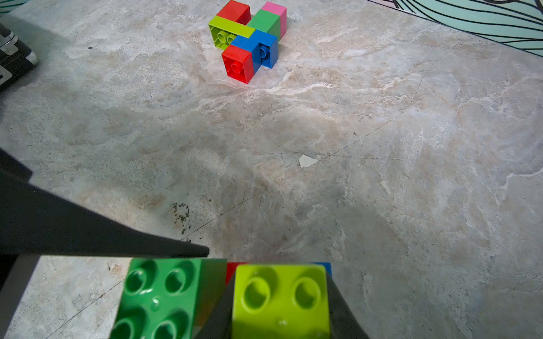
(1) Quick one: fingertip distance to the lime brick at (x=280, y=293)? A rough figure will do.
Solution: Something like 4 cm.
